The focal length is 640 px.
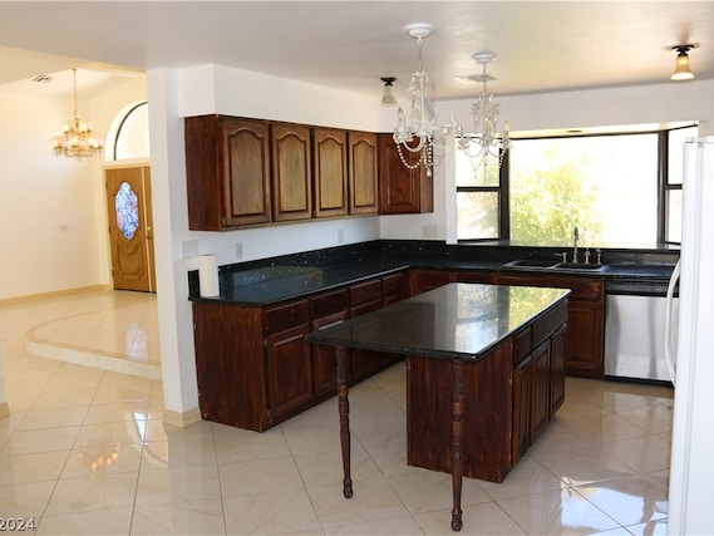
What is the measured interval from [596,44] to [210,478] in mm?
3190

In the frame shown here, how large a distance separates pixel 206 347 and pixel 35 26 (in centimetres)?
211

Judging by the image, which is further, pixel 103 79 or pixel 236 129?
pixel 103 79

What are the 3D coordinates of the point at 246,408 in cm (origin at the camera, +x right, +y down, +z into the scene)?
(-70, 89, 405)

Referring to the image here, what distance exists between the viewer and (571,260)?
5588 mm

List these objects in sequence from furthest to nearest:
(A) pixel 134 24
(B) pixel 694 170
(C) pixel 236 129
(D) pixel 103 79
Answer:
1. (D) pixel 103 79
2. (C) pixel 236 129
3. (A) pixel 134 24
4. (B) pixel 694 170

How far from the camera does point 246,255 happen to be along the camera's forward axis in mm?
4741

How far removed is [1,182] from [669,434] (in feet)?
27.3

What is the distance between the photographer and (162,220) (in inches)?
161

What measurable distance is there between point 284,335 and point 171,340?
2.47ft

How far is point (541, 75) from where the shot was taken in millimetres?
4543

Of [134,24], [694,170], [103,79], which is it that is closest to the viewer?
[694,170]

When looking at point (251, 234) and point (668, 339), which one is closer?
point (668, 339)

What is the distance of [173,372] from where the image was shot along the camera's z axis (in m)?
4.20

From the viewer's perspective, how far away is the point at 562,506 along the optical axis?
303cm

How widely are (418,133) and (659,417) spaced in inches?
101

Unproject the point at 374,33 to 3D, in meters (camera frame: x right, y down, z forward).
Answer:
(0.09, -1.18, 3.22)

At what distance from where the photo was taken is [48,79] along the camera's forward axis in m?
8.25

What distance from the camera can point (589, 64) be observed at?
416cm

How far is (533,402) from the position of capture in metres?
3.53

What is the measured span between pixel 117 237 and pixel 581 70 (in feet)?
23.7

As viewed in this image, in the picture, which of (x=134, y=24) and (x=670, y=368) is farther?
(x=134, y=24)

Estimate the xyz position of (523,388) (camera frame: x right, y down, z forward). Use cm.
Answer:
(88, 64, 337)
